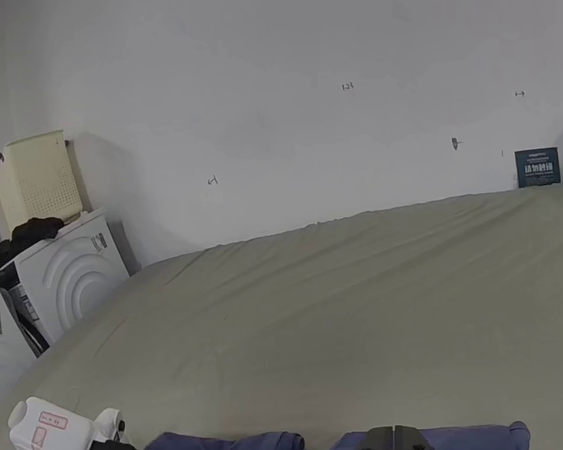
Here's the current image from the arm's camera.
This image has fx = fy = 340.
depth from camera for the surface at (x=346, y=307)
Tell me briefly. The camera is 56.8 cm from the surface at (x=346, y=307).
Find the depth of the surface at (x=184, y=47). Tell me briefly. It's about 133.8 cm away.
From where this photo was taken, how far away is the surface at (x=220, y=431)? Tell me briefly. 39.1 cm.
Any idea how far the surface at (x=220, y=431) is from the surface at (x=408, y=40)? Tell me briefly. It comes to 124.1 cm.
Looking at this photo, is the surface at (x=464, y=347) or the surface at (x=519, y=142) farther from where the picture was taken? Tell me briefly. the surface at (x=519, y=142)
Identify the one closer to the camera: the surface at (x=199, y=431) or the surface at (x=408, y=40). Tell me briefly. That's the surface at (x=199, y=431).
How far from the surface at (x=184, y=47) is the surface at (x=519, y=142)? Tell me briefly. Close to 139.1 cm.
